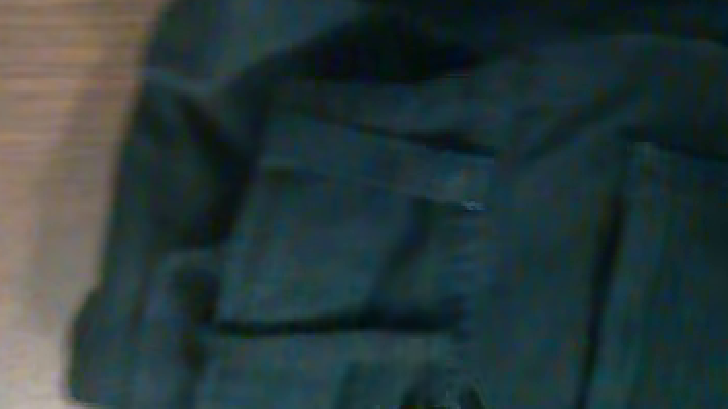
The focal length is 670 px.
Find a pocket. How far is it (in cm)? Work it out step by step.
Pixel: (352, 274)
Edges: (208, 317), (421, 381)
Apparent size = sqrt((421 - 208)**2 + (381 - 317)**2) = 222 px
Physical size ~ 7.8 cm
Depth = focal length * physical size / apparent size = 670 * 7.8 / 222 = 23.5 cm
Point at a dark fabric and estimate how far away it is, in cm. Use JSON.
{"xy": [613, 194], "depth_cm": 24.8}
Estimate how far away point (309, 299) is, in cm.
23.4
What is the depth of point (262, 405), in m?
0.233
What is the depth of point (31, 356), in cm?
24.5
